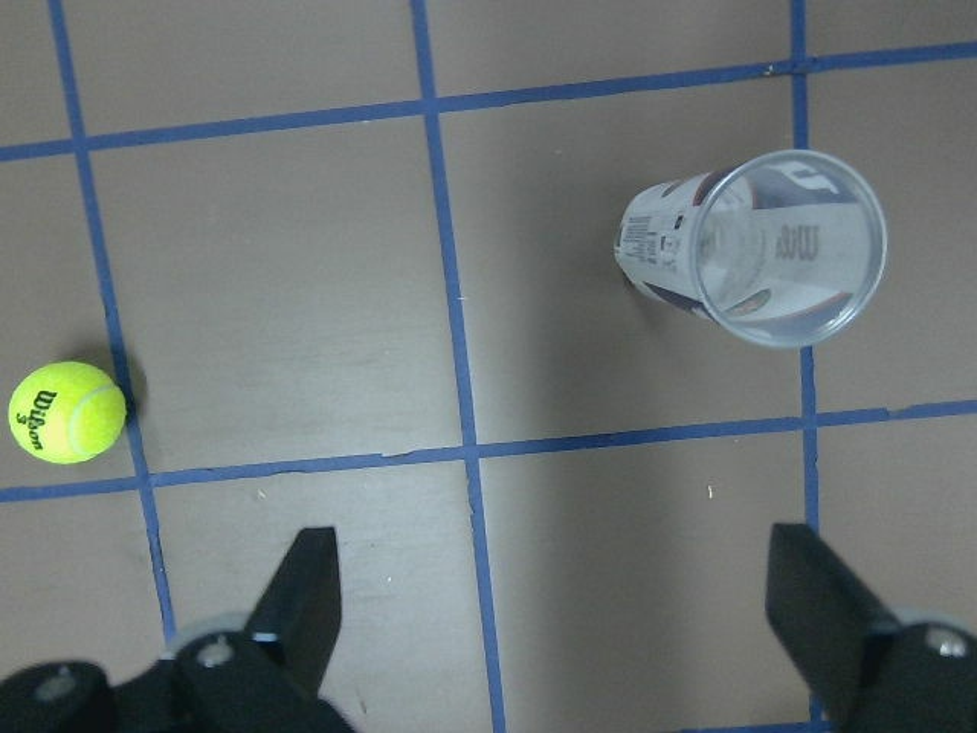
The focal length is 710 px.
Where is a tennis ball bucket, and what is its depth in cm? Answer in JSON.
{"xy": [768, 245], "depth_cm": 36.6}
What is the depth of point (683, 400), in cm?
49.6
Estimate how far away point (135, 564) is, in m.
0.522
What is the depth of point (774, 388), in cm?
49.4
